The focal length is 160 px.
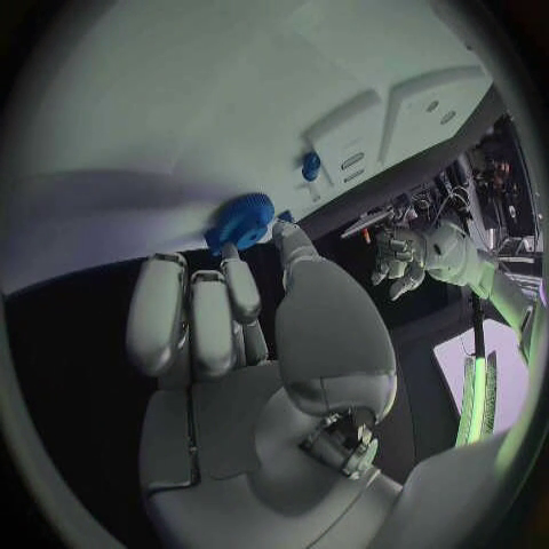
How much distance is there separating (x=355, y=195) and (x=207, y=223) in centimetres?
24.9

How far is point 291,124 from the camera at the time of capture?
7.0cm

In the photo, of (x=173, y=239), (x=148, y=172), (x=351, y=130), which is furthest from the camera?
(x=173, y=239)

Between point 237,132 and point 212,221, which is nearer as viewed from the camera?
point 237,132

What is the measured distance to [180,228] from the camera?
0.390ft

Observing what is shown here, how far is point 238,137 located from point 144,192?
0.06 meters

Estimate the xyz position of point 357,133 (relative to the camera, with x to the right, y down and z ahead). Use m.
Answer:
(0.060, -0.078, 0.080)

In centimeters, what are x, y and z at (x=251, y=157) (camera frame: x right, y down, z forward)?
(-1.2, -5.8, 8.5)

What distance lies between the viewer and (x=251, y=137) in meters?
0.07

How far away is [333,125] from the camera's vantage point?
7.1 cm

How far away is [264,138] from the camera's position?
7.5 centimetres

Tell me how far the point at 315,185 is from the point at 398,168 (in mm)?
175

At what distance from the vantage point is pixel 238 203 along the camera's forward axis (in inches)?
4.88

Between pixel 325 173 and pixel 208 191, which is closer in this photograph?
pixel 208 191

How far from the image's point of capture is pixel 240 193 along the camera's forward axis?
0.12 m

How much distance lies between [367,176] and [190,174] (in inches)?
8.40

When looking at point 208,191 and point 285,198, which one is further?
point 285,198

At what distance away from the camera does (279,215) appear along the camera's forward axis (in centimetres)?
20.0

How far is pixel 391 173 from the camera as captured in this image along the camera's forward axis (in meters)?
0.19

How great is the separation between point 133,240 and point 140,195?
0.05 meters

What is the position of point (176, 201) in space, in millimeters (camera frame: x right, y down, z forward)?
(-63, -39, 89)

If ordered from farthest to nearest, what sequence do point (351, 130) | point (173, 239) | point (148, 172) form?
point (173, 239) > point (351, 130) > point (148, 172)
